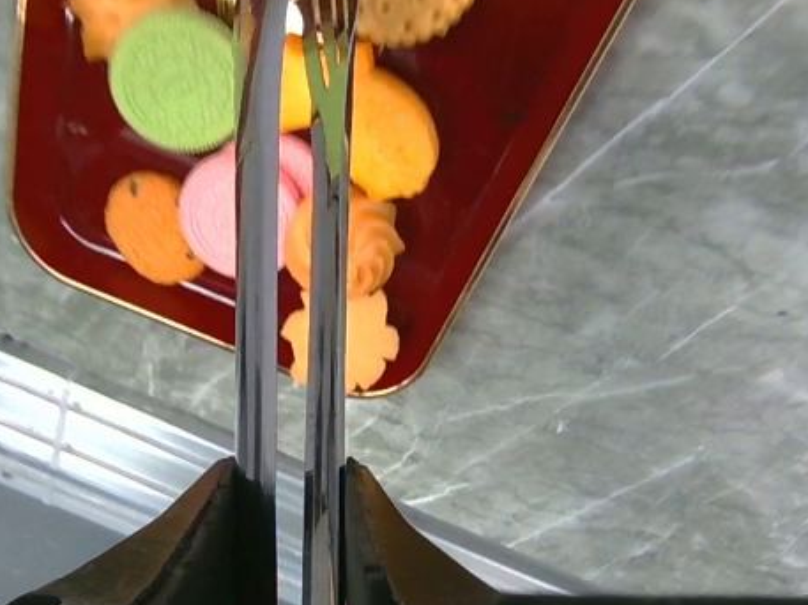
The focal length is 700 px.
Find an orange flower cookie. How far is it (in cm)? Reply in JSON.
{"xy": [370, 338], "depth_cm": 25.9}
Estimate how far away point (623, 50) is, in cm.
20.4
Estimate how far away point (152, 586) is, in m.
0.082
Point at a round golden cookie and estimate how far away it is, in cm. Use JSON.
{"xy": [144, 227], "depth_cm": 25.9}
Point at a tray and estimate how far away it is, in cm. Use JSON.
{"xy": [504, 78], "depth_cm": 21.1}
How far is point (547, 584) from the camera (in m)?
0.341
